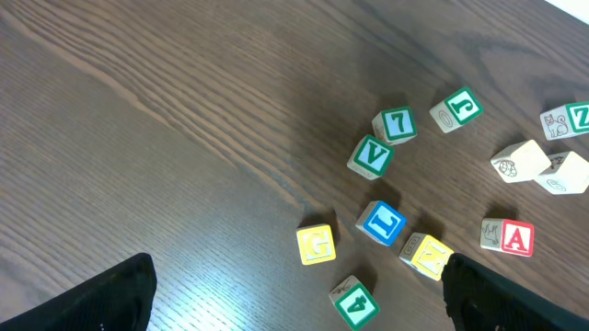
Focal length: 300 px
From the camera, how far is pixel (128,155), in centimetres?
Roughly 29.7 centimetres.

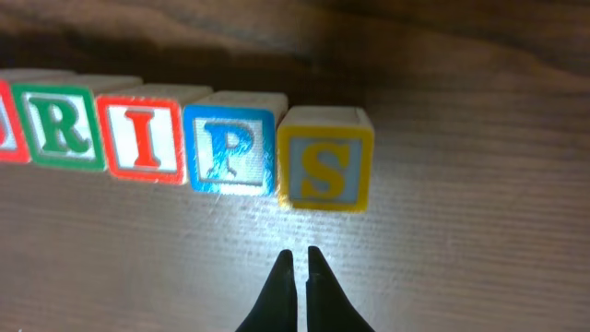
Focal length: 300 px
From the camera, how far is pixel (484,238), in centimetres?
Roughly 12.9 centimetres.

